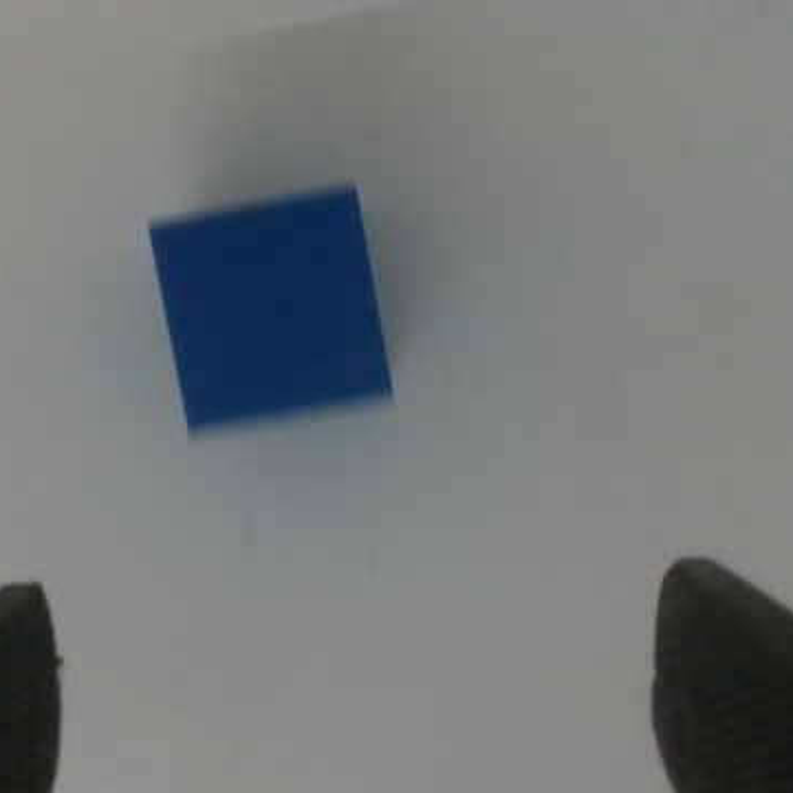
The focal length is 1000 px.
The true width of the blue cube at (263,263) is 49 mm.
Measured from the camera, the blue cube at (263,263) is 234 mm away.
